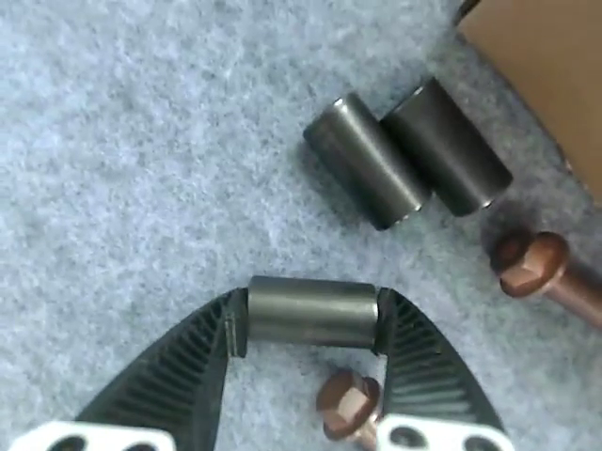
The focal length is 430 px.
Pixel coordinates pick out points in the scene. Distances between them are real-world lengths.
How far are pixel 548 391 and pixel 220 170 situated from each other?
0.12 metres

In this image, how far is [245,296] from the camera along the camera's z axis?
0.11m

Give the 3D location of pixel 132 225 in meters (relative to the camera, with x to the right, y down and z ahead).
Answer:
(-0.049, 0.002, 0.128)

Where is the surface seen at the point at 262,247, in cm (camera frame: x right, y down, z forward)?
(-1.0, 0.9, 12.9)

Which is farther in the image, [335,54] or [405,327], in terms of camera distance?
[335,54]

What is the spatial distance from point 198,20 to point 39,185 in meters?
0.07

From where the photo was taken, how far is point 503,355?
13.0 centimetres

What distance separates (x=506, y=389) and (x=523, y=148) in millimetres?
72

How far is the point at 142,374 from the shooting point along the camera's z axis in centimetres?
8.8

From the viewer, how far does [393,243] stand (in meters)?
0.13

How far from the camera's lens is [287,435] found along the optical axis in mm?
131

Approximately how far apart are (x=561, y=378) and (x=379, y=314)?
0.07 meters

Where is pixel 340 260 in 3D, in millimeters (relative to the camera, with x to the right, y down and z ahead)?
(14, 13, 129)

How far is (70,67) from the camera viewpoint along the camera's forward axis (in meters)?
0.13

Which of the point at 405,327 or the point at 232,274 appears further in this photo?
the point at 232,274

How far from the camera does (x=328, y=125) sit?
0.12 metres

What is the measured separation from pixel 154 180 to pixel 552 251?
112mm

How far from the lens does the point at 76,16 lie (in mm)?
126

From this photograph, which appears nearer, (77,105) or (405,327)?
(405,327)

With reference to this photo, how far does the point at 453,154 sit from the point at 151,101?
0.286 feet

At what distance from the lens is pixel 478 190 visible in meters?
0.11
